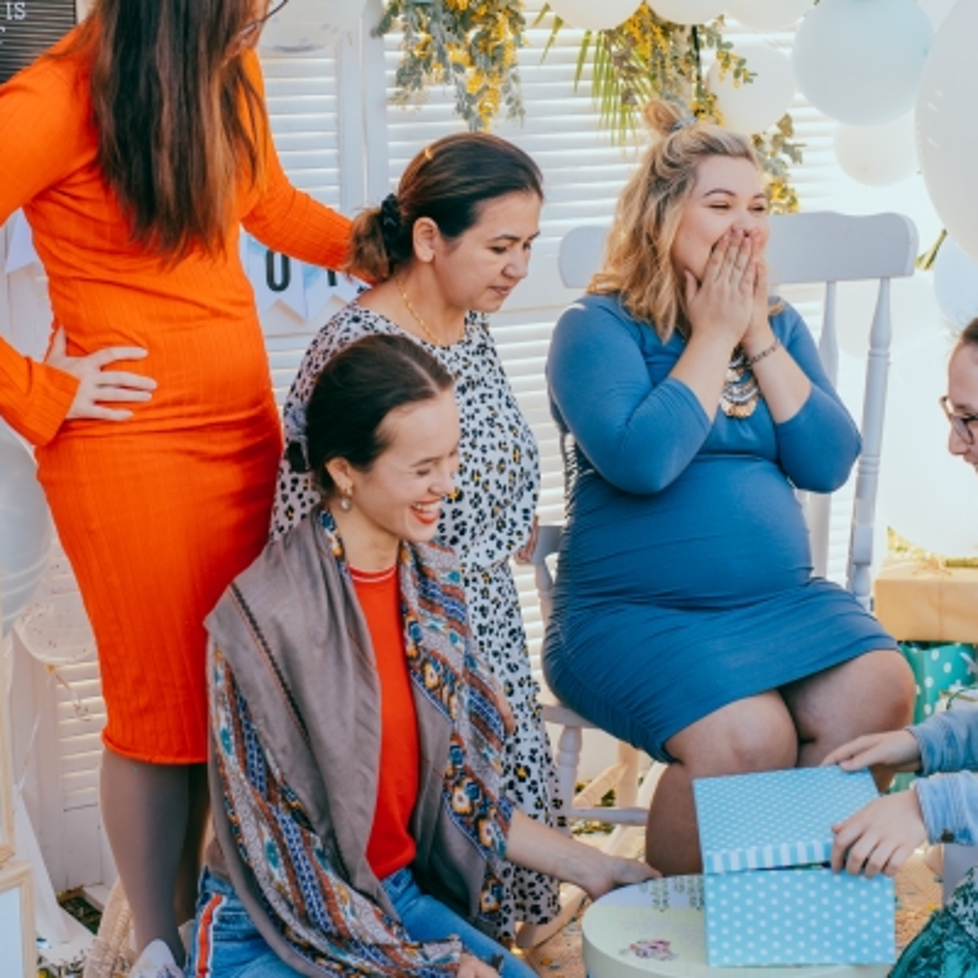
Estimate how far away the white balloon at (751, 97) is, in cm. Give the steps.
Edges: (748, 45), (748, 135)
Physical span ≈ 16.2 cm
Apparent span = 135 - 45 = 90 px
Focal length ≈ 1830 px
Distance from the camera = focal length · physical span / apparent span = 1830 · 16.2 / 90 = 329.4 cm
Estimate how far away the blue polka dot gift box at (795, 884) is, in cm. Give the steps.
Edges: (702, 885), (894, 887)
Physical span ≈ 18.0 cm
Apparent span = √((894 - 702)² + (887 - 885)²) = 192 px
Distance from the camera = focal length · physical span / apparent span = 1830 · 18.0 / 192 = 171.6 cm
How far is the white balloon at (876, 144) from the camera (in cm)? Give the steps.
Edges: (835, 148), (916, 148)
Physical span ≈ 15.1 cm
Apparent span = 916 - 835 = 81 px
Distance from the camera = focal length · physical span / apparent span = 1830 · 15.1 / 81 = 341.1 cm
